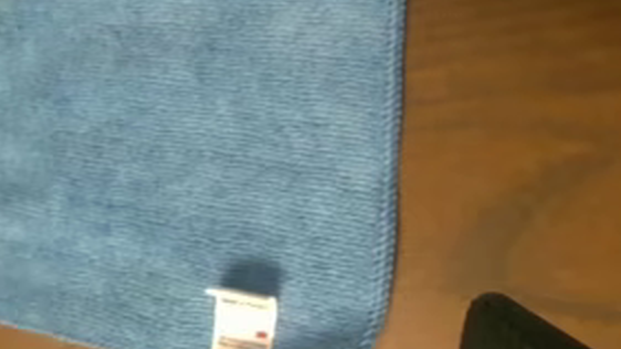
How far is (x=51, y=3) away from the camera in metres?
0.264

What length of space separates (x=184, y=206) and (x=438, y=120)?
9.2 centimetres

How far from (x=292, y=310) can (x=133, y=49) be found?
0.357 ft

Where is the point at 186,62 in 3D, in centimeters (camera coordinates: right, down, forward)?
(-4.5, -4.0, 25.4)

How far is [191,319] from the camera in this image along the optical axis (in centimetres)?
25.7

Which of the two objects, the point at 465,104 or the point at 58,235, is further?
the point at 58,235

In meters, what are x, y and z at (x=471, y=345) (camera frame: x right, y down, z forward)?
(0.020, 0.022, 0.101)

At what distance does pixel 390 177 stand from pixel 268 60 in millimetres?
57

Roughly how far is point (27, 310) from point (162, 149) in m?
0.084

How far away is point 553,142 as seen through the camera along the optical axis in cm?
23.2

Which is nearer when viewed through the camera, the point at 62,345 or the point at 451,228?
the point at 451,228

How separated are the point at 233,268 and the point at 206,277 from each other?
0.010m

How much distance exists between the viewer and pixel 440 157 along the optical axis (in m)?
0.239

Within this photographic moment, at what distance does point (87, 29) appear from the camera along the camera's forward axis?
0.858 feet

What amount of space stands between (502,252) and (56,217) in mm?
157

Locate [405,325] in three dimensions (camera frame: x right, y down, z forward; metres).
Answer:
(0.029, 0.047, 0.244)

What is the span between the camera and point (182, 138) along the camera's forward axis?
256 mm

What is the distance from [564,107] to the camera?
23.1 cm

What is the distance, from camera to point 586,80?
23.0 centimetres

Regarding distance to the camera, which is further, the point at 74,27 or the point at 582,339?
the point at 74,27

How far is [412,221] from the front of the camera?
242mm
